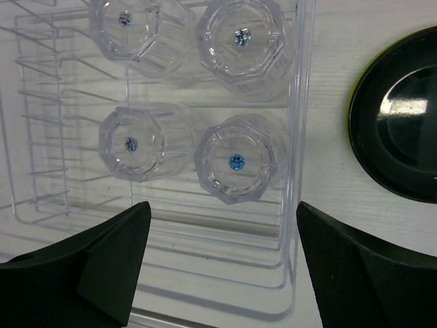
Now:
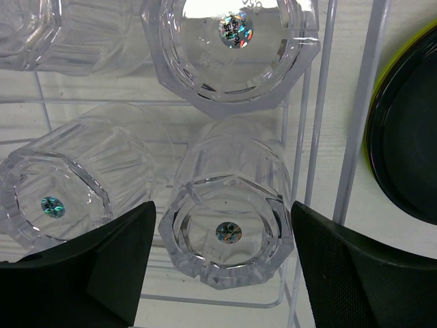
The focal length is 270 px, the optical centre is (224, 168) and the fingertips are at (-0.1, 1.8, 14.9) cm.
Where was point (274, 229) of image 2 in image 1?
[267, 158]
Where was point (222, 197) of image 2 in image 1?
[234, 137]
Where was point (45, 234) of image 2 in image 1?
[122, 163]
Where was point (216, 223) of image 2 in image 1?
[229, 154]
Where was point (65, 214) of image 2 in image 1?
[137, 149]
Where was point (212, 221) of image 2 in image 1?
[227, 153]
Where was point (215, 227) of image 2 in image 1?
[228, 157]
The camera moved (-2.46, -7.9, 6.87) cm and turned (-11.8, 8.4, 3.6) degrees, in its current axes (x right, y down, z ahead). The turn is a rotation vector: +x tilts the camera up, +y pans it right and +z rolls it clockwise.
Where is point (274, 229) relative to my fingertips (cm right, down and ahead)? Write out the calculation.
In image 1: (267, 158)
Lens distortion: small
Without the rotation = (267, 158) rotated by (11.8, -8.4, -3.6) degrees = (225, 100)
Shift in y = 100 − 229 = -129 px
Pixels from centre = 100 − 168 = -68 px
Depth = (focal length × move down − pixels from centre × move ahead) ÷ shift = (270 × (-7.9) − (-68) × 6.87) ÷ (-129) = (-2133 − (-467.16)) ÷ (-129) = -1665.84 ÷ (-129) = 12.9 cm
Right of the camera = (x − centre x) × depth ÷ focal length = (274 − 224) × 12.9 ÷ 270 = 2.4 cm
Down from the camera = (y − centre y) × depth ÷ focal length = (229 − 168) × 12.9 ÷ 270 = 2.9 cm
Offset = (right, down, depth) − fingertips = (2.4, 2.9, 12.9) − (-0.1, 1.8, 14.9) = (2.5, 1.1, -2.0) cm
Would closing now pinch that exact spot? maybe
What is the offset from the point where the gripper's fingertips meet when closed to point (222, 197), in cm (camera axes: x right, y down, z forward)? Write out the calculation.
In image 1: (234, 137)
Lens distortion: small
Without the rotation = (234, 137) rotated by (11.8, -8.4, -3.6) degrees = (190, 79)
Shift in y = 79 − 197 = -118 px
Pixels from centre = 79 − 168 = -89 px
Depth = (focal length × move down − pixels from centre × move ahead) ÷ shift = (270 × (-7.9) − (-89) × 6.87) ÷ (-118) = (-2133 − (-611.43)) ÷ (-118) = -1521.57 ÷ (-118) = 12.9 cm
Right of the camera = (x − centre x) × depth ÷ focal length = (222 − 224) × 12.9 ÷ 270 = -0.1 cm
Down from the camera = (y − centre y) × depth ÷ focal length = (197 − 168) × 12.9 ÷ 270 = 1.4 cm
Offset = (right, down, depth) − fingertips = (-0.1, 1.4, 12.9) − (-0.1, 1.8, 14.9) = (0.0, -0.4, -2.0) cm
Would closing now pinch that exact spot? no
